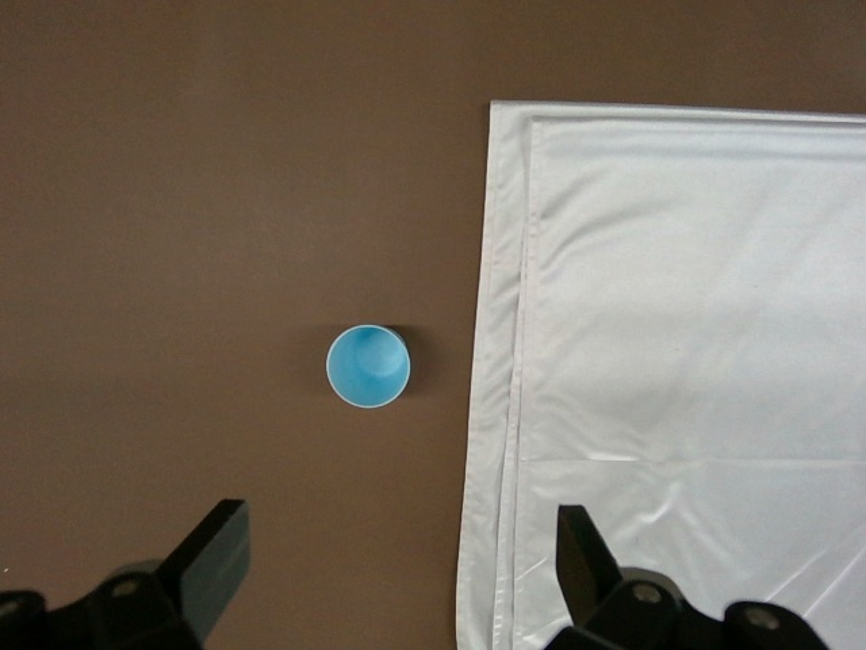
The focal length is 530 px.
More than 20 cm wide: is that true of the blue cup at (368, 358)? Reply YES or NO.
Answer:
NO.
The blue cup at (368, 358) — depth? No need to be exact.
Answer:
56 cm.
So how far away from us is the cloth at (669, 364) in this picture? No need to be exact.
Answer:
55 cm.
